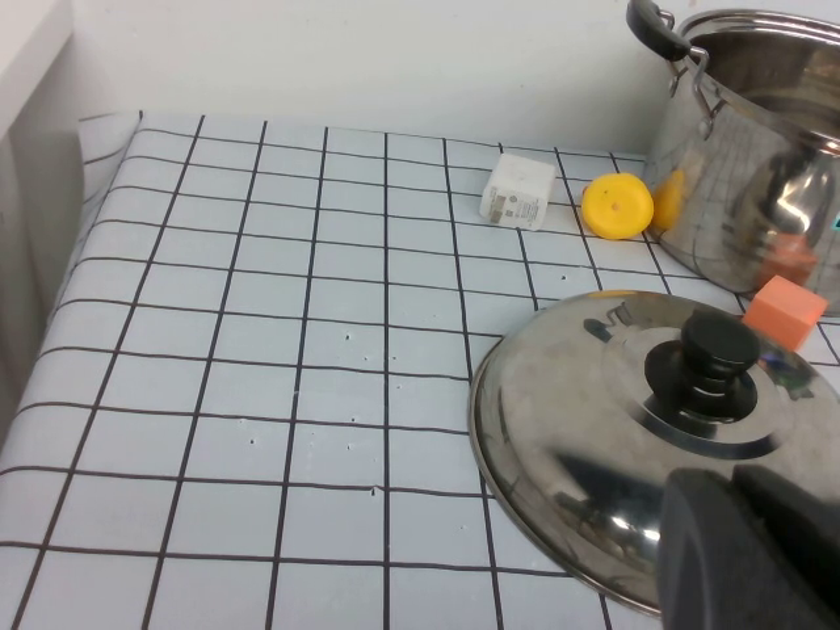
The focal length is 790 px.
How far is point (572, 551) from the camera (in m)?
0.344
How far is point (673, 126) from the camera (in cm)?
52.4
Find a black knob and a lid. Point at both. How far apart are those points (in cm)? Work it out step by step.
Black knob: at (722, 348), depth: about 36.0 cm
Lid: at (622, 387), depth: about 37.8 cm
Gap in the image plane: about 4.4 cm
Depth gap = 37.8 - 36.0 = 1.8 cm
Distance = sqrt(gap in the image plane^2 + depth gap^2) = sqrt(4.4^2 + 1.8^2) = 4.8 cm
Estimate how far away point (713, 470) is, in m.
0.350
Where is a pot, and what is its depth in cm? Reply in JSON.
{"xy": [742, 167], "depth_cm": 48.3}
